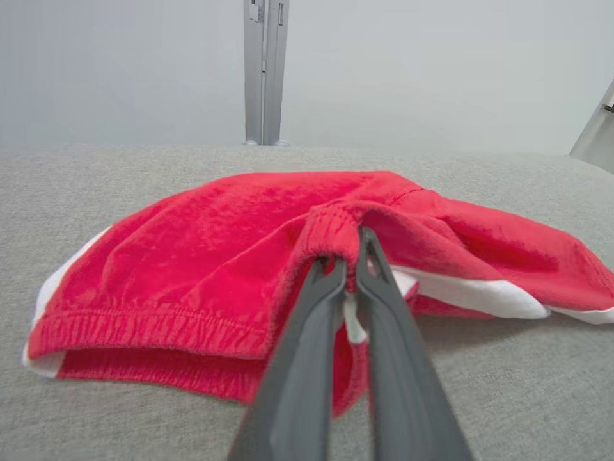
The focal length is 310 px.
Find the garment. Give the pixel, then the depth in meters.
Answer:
(205, 256), 0.184 meters

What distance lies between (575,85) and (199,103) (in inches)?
38.28

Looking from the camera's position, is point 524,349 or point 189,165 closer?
point 524,349

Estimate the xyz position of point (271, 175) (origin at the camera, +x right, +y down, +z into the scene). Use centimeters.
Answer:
(-2.5, -4.0, 22.7)

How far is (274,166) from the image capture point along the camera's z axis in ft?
1.106

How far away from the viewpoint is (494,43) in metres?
0.645

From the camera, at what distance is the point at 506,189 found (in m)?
0.358

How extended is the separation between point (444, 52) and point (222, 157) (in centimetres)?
58.3

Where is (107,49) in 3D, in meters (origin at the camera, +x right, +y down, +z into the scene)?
(-0.336, -0.305, 0.535)

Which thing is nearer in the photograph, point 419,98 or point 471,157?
point 471,157

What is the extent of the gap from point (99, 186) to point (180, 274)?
6.09 inches

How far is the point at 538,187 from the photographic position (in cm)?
38.0

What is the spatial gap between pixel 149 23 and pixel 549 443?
0.707 meters

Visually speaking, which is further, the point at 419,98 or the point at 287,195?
the point at 419,98

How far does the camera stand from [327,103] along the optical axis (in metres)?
0.666

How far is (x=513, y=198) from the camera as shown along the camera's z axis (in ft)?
1.116

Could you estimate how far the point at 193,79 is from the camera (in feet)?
1.936

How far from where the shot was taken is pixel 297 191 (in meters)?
0.209
